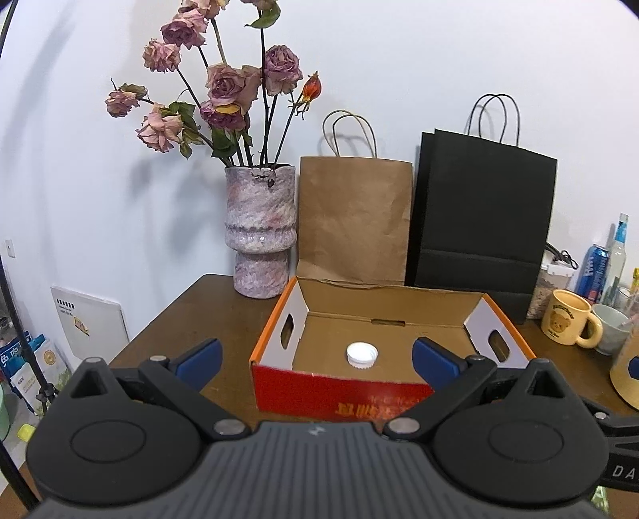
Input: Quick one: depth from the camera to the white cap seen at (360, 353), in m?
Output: It's 0.385 m away.
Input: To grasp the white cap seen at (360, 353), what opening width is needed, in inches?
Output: roughly 1.7 in
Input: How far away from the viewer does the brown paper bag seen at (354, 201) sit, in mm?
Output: 515 mm, roughly.
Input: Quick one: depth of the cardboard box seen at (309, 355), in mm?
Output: Close to 399 mm.
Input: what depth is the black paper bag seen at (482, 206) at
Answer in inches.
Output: Looks like 17.2 in.
